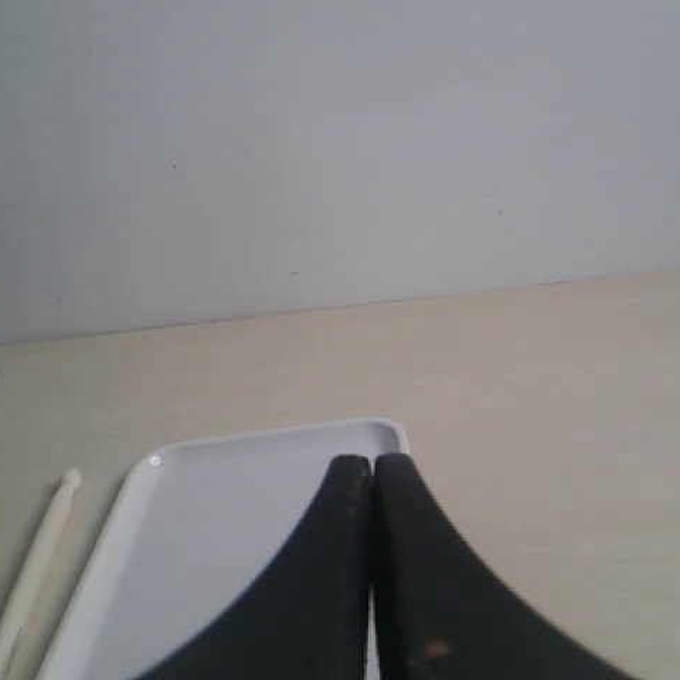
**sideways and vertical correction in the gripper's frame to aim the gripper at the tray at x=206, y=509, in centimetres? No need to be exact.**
10 centimetres left; 20 centimetres down

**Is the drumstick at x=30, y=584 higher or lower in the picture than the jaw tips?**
Lower

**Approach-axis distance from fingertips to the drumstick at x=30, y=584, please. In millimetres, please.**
228 millimetres

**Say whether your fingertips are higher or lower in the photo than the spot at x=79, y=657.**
Higher

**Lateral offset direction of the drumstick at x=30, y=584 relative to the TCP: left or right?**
Left

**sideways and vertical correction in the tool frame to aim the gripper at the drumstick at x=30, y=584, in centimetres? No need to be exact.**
19 centimetres left; 22 centimetres down

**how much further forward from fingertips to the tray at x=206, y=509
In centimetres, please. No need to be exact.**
27 centimetres

